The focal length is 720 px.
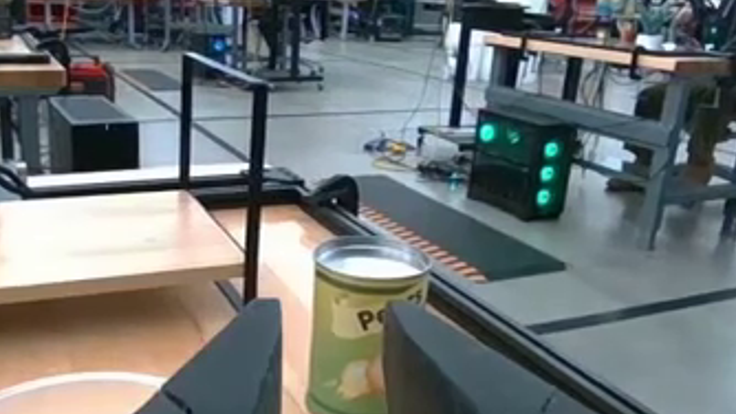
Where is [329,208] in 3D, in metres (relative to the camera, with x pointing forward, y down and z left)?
(0.779, 0.001, 0.045)

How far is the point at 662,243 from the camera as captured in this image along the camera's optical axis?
3.865 m

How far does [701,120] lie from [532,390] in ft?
14.385

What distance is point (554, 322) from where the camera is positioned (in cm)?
284.6

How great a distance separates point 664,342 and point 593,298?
0.383 meters

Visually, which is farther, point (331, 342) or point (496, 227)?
point (496, 227)

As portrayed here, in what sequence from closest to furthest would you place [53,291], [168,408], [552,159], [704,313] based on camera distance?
[168,408], [53,291], [704,313], [552,159]

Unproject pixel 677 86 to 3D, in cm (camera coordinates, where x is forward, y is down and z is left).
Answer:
(363.1, -57.2, -145.6)

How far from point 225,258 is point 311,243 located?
0.173m

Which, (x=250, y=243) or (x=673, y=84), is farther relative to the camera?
(x=673, y=84)

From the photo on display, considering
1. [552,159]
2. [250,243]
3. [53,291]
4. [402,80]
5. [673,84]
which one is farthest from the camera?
[402,80]

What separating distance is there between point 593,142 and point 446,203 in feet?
4.520

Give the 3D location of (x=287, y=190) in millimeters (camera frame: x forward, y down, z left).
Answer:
(823, -19, 95)

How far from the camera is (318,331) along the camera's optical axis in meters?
0.413

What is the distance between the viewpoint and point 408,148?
194.44 inches

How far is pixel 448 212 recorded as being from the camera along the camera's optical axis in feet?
13.361

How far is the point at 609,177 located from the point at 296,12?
241.7cm

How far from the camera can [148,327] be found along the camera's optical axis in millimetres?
506

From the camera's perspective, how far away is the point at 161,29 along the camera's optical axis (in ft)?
16.136

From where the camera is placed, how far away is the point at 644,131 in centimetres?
380.7

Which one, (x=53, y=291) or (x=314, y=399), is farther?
(x=53, y=291)

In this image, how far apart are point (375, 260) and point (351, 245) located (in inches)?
1.09

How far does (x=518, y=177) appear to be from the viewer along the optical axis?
419.3 centimetres
